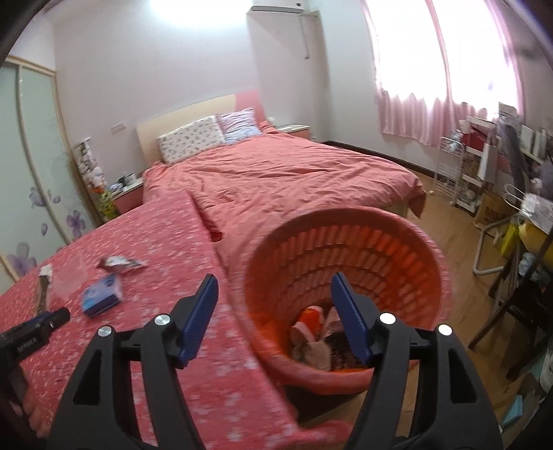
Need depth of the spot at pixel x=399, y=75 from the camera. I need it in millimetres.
Approx. 1548 millimetres
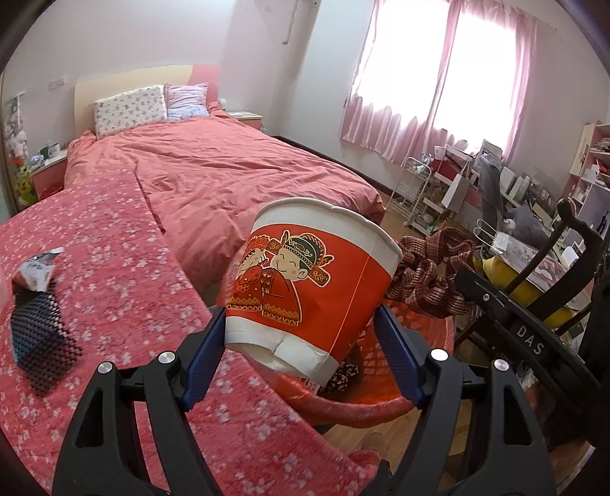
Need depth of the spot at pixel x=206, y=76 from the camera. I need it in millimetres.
Approx. 1741 millimetres
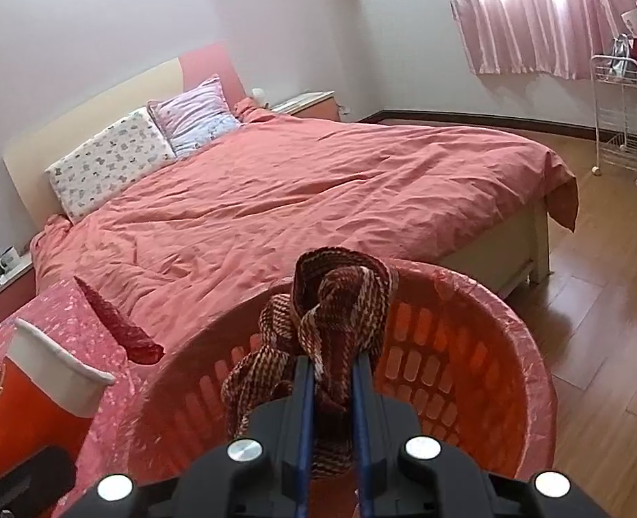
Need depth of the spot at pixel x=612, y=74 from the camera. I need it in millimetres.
Approx. 1298 millimetres
